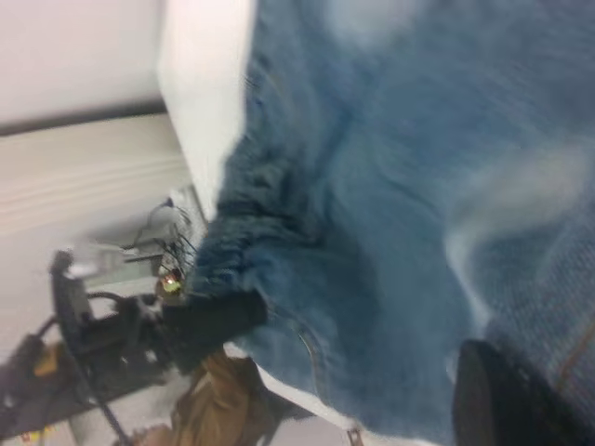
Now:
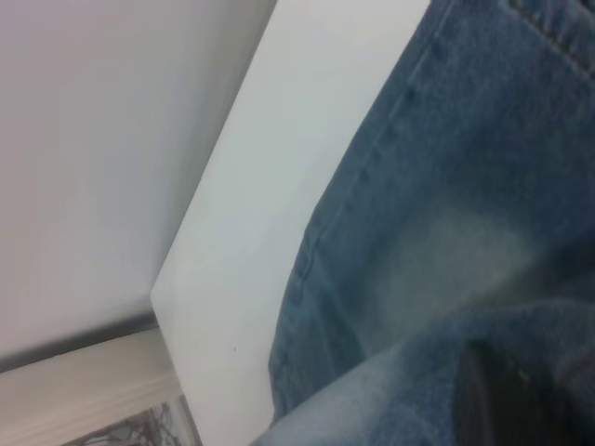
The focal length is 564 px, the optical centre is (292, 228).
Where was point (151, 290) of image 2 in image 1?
[157, 64]
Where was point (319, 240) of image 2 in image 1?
out of view
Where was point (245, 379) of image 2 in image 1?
[231, 118]
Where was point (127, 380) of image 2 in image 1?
[138, 155]
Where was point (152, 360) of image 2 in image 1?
[161, 140]
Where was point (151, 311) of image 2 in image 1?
[157, 95]
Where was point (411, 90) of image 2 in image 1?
out of view
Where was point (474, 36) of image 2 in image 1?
out of view
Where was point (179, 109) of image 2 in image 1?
out of view
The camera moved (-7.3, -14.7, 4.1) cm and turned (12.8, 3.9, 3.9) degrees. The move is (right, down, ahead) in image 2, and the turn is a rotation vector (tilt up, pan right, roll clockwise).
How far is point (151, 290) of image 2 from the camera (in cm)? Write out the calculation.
Match in image 1: (157, 64)
Lens distortion: small
Corrected for the turn = (157, 64) rotated by (-12.8, -3.9, -3.9) degrees = (115, 203)
Parallax in y = 203 - 290 = -87 px
Pixels from centre = 203 - 228 = -25 px
Depth = (focal length × move down - pixels from centre × move ahead) / parallax = (564 × (-14.7) - (-25) × 4.1) / (-87) = (-8290.8 - (-102.5)) / (-87) = -8188.3 / (-87) = 94.1 cm
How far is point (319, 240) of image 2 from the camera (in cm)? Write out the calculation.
Match in image 1: out of view, so can't triangulate
Estimated depth ≈ 40.5 cm
